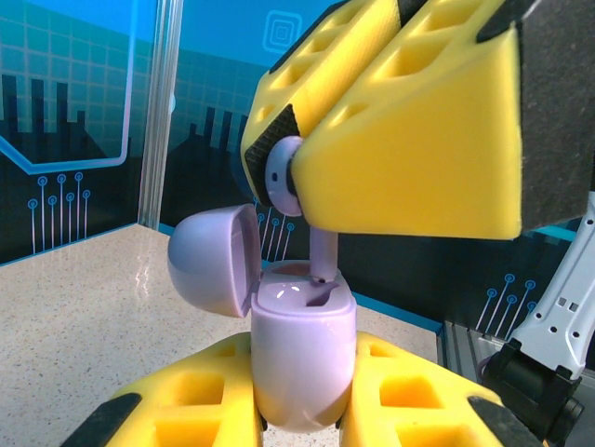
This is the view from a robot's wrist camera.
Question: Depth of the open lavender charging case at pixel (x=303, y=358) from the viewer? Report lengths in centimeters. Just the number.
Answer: 6.1

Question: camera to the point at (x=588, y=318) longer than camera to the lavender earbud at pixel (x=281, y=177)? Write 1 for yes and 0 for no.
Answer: 1

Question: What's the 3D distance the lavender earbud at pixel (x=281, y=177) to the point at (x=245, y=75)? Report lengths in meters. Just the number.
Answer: 0.760

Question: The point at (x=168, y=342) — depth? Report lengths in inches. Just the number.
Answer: 19.8

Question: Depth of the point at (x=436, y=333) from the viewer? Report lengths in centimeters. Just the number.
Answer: 70.0

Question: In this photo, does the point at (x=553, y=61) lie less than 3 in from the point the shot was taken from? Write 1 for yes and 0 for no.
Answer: 1

